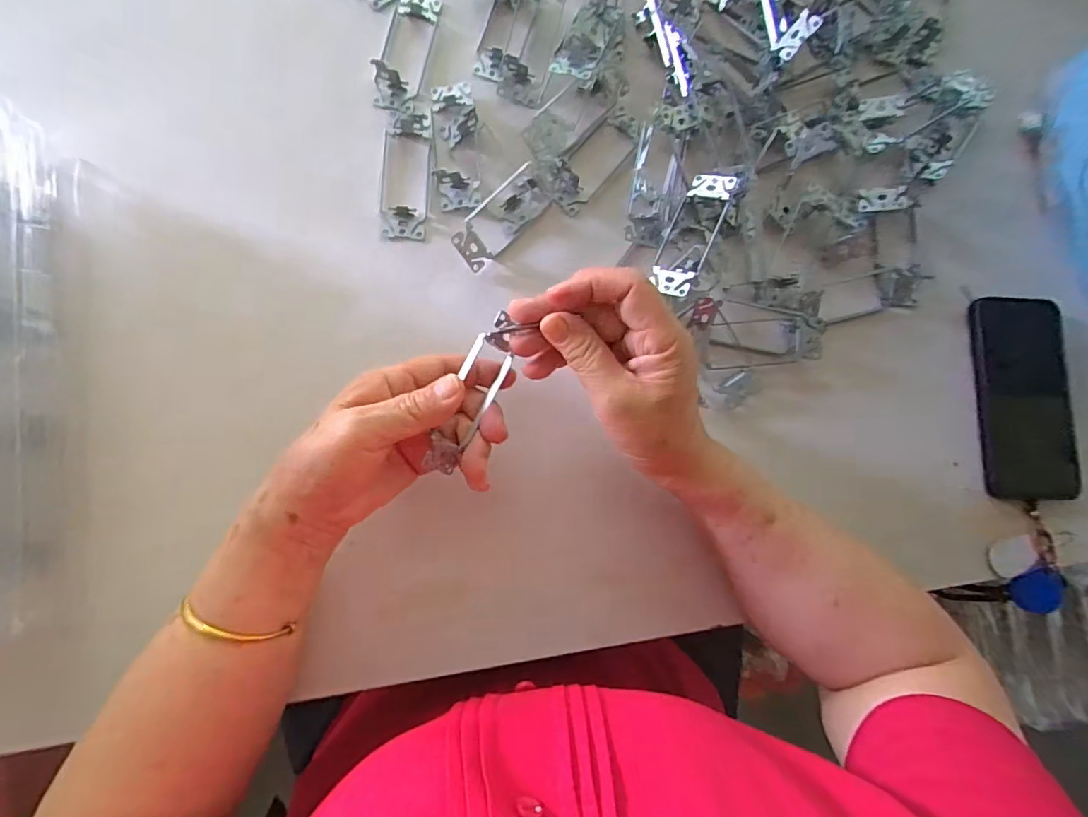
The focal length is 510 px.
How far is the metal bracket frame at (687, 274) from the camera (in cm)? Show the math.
Edges: (719, 173), (662, 294)
Real size: about 10.4 cm
Size in pixels = sqrt((719 - 662)^2 + (294 - 173)^2) = 134 px
Depth = focal length * real size / size in pixels = 510 * 10.4 / 134 = 39.6 cm
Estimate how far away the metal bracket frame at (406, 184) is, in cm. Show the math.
Edges: (409, 113), (401, 240)
Real size: about 10.0 cm
Size in pixels = sqrt((409 - 401)^2 + (240 - 113)^2) = 127 px
Depth = focal length * real size / size in pixels = 510 * 10.0 / 127 = 40.2 cm
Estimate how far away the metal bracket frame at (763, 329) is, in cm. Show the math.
Edges: (684, 317), (823, 334)
Real size: about 11.0 cm
Size in pixels = sqrt((823 - 684)^2 + (334 - 317)^2) = 140 px
Depth = focal length * real size / size in pixels = 510 * 11.0 / 140 = 40.1 cm
